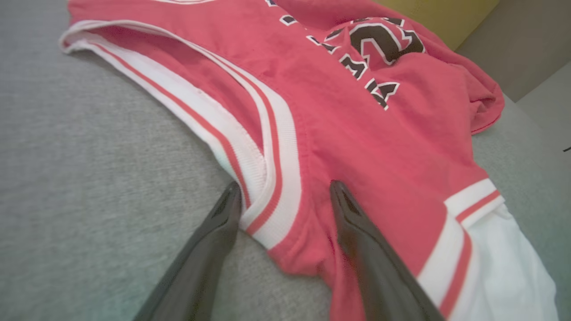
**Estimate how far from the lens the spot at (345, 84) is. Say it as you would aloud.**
Fourteen centimetres

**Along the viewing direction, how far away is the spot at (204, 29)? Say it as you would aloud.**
Fifteen centimetres

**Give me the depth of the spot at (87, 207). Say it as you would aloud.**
Eight centimetres

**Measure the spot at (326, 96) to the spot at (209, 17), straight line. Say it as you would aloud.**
Eleven centimetres

